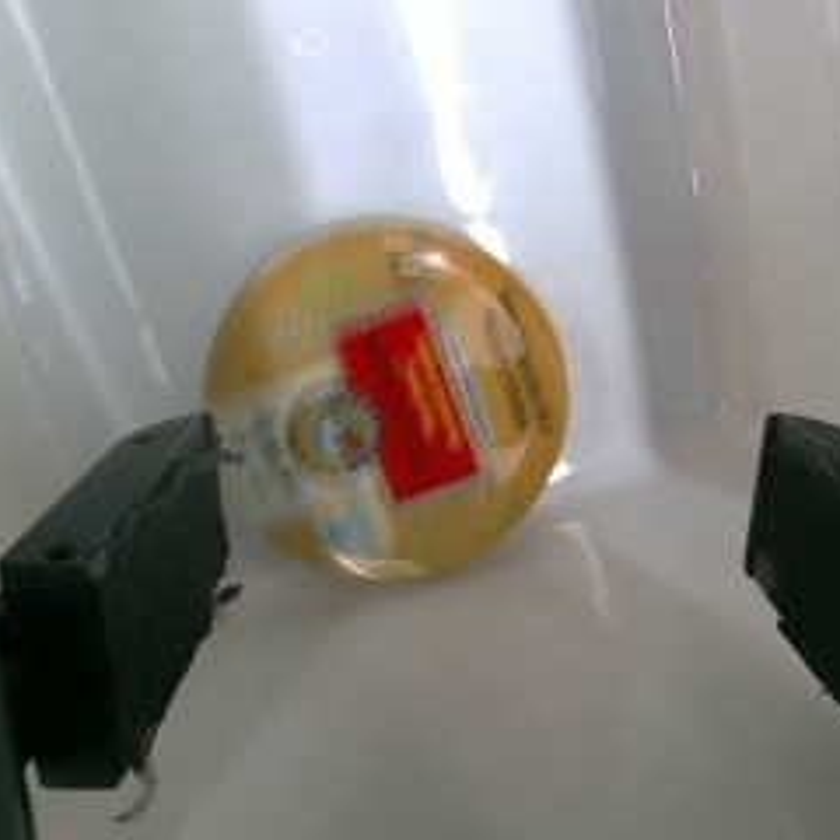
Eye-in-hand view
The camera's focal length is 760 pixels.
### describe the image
A round, yellowish item with a red label leans against the wall of a glossy white container, with two dark gripper jaws on either side of the view.

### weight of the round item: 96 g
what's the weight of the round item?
The round item weighs 96 g.

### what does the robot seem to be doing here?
It looks like the gripper is lining up to pick a round packaged item out of a white bin.

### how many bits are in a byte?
8 bits

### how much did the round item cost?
Can't tell the price from the photo.

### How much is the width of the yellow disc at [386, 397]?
72 mm

